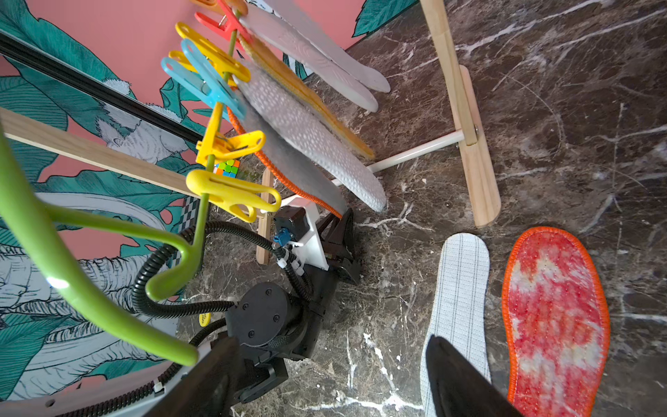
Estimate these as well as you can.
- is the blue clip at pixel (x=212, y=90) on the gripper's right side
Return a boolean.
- false
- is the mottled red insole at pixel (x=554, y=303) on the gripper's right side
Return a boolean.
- true
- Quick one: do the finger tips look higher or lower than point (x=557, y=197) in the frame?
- lower
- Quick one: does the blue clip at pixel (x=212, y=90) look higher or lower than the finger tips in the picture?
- higher
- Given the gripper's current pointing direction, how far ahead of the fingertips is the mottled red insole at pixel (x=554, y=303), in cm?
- approx. 10.5 cm
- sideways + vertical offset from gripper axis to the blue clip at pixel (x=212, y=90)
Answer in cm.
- 8.9 cm left, 8.7 cm up
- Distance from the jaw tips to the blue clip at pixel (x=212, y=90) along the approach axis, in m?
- approx. 0.129 m
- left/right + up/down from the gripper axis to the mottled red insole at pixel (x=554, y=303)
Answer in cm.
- 21.5 cm right, 8.4 cm down
